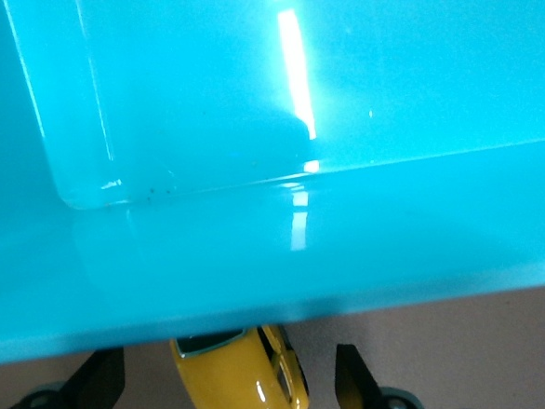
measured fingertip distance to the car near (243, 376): 25 mm
